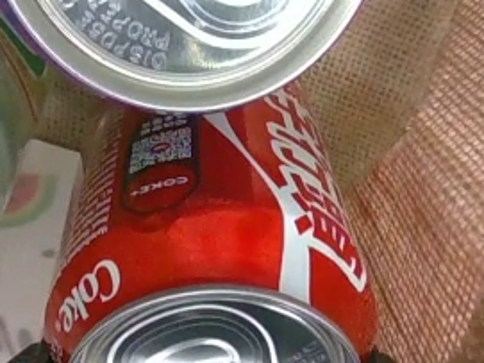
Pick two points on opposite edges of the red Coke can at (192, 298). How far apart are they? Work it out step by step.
Real size ≈ 5.9 cm
Opposite edges: (45, 321), (366, 273)
Size in the image = sqrt((366 - 45)^2 + (321 - 273)^2) = 325 px
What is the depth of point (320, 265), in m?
0.12
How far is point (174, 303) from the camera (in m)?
0.11
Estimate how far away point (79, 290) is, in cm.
12.1
